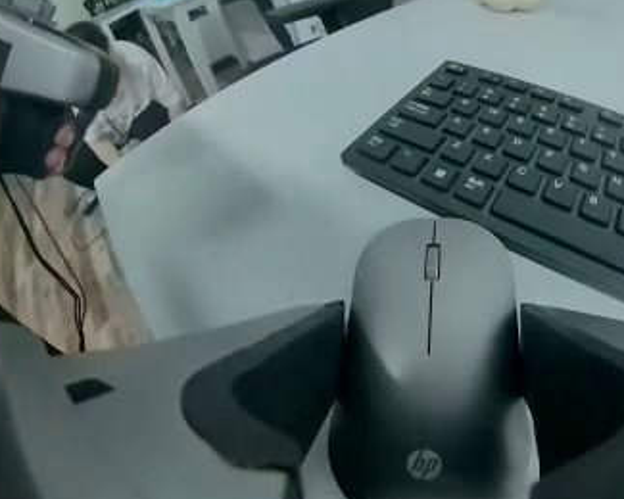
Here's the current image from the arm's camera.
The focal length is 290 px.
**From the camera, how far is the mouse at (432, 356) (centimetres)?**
8.4 cm

